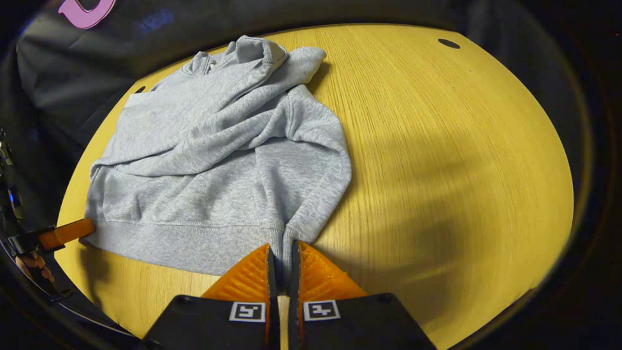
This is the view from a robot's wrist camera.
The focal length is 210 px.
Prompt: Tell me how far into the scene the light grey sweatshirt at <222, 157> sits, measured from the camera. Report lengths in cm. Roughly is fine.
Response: about 19 centimeters

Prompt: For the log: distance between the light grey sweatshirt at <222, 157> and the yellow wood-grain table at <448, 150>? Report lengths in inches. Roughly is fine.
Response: about 9 inches

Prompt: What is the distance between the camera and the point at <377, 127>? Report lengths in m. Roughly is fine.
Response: about 0.21 meters

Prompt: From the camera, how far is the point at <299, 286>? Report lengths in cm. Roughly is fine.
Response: about 9 centimeters

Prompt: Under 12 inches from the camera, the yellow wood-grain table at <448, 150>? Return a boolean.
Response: true

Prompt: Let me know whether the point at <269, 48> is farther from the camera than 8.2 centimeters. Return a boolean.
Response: true

